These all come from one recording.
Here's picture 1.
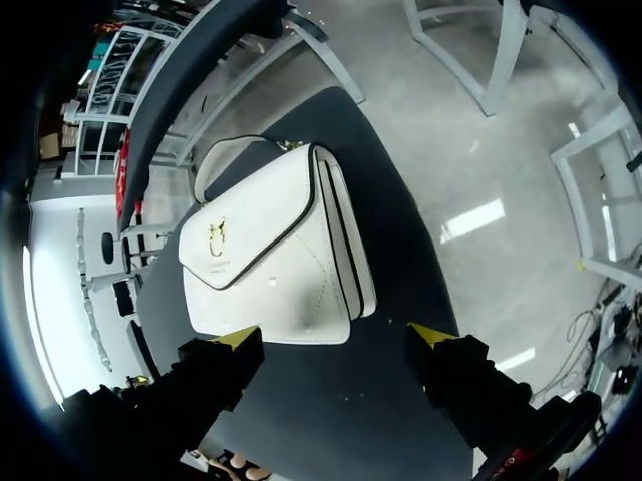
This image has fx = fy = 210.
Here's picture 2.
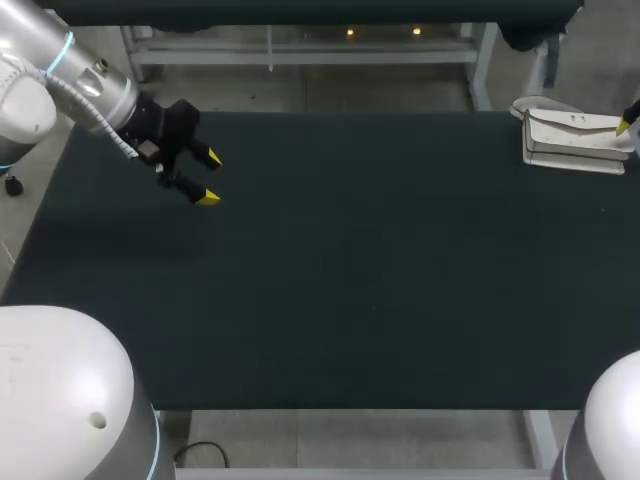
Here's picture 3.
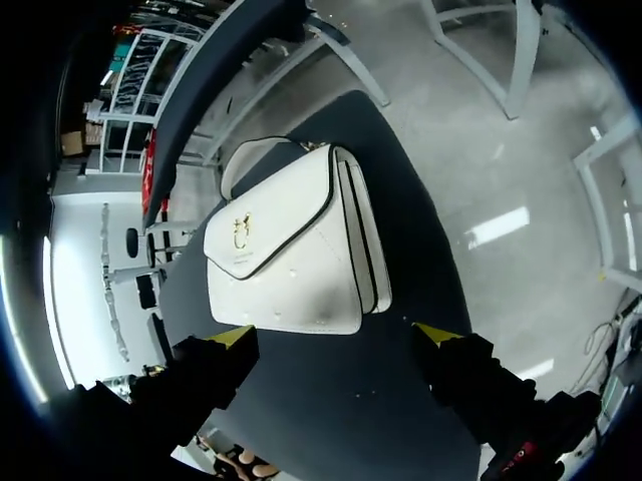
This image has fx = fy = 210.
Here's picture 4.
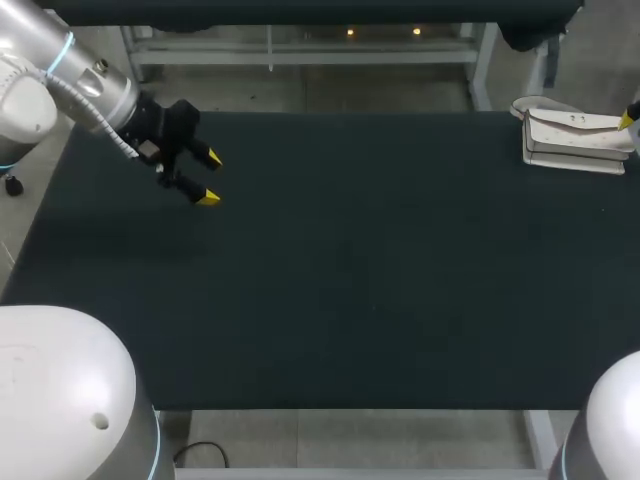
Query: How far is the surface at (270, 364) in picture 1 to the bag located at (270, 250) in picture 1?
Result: 179 mm
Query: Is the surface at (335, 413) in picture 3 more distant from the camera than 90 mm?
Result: yep
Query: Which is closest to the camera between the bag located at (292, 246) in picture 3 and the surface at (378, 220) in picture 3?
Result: the bag located at (292, 246) in picture 3
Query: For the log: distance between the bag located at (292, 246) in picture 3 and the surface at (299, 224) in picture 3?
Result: 19 mm
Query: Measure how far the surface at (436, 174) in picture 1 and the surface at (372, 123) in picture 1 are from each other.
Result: 380 mm
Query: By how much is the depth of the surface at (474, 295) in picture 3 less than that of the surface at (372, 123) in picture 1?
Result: 148 mm
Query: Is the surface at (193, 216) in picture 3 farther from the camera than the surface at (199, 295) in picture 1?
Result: yep
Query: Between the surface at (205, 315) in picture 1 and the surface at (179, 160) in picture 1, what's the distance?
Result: 1917 mm
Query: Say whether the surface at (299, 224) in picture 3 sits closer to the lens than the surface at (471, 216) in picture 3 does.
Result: yep
